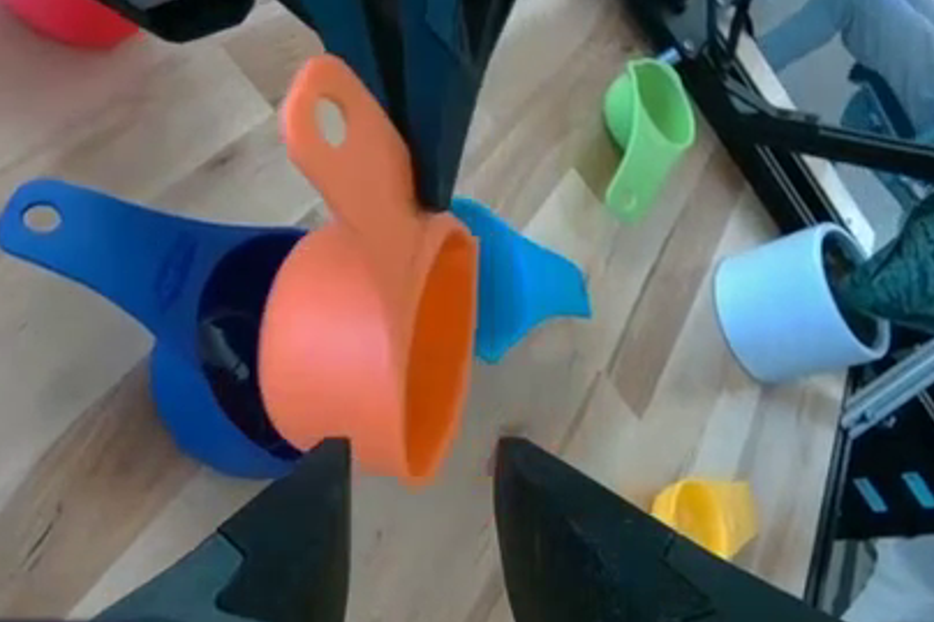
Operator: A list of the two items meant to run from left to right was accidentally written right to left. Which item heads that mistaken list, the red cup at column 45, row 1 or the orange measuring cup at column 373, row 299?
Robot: the orange measuring cup
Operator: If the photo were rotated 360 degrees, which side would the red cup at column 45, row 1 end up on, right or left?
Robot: left
